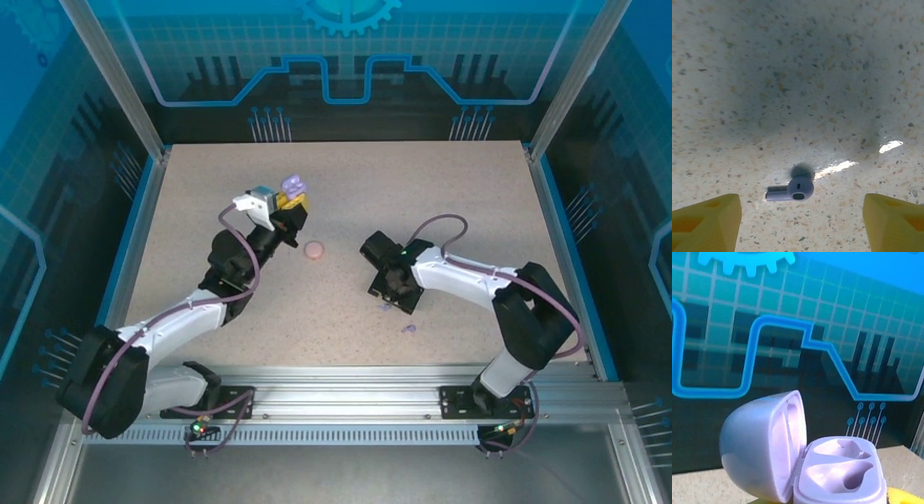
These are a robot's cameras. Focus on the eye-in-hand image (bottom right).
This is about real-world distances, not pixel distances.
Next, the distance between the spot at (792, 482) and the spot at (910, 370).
about 74.6 cm
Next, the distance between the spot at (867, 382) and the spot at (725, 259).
about 39.2 cm
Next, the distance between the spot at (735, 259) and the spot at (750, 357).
about 15.8 cm
